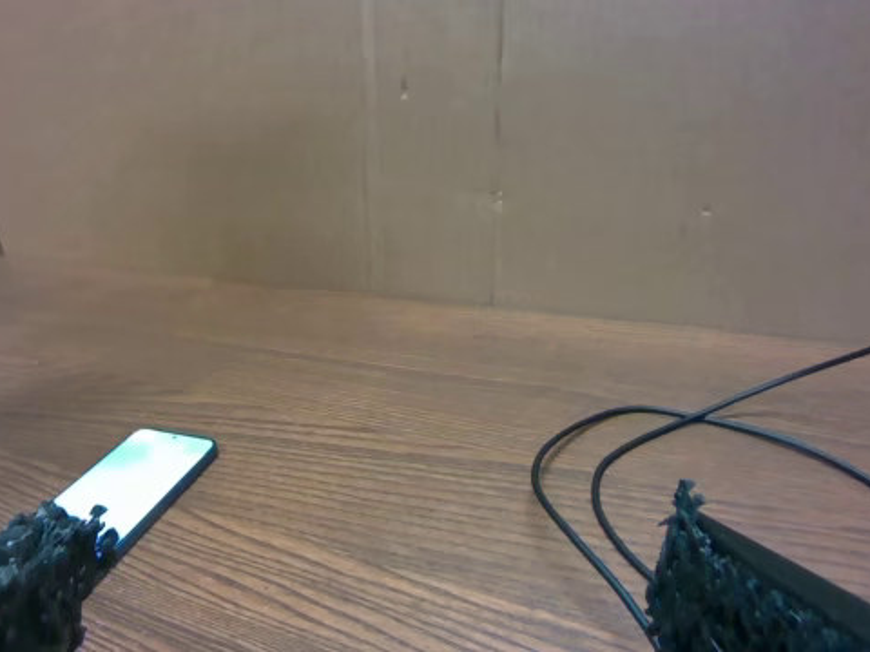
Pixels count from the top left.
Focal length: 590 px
Query: Forward gap along the approach axis between gripper tips and the phone at pixel (142, 477)?
A. 25 centimeters
B. 8 centimeters
C. 15 centimeters
Result: A
Query: Before grasping the phone at pixel (142, 477), does the gripper need to go left?
A. No
B. Yes
Result: B
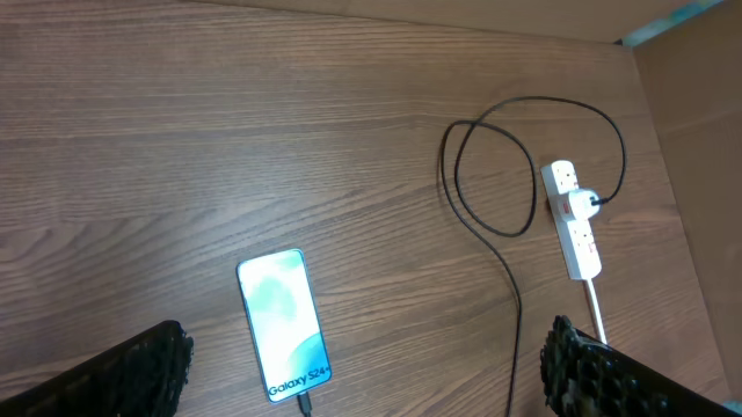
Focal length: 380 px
Query: Forward gap along the approach axis between gripper tips and the phone at pixel (271, 276)?
A. 28 centimeters
B. 6 centimeters
C. 13 centimeters
D. 3 centimeters
Result: A
Query: Before grasping the phone at pixel (271, 276), does the gripper need to go left?
A. Yes
B. No
Result: A
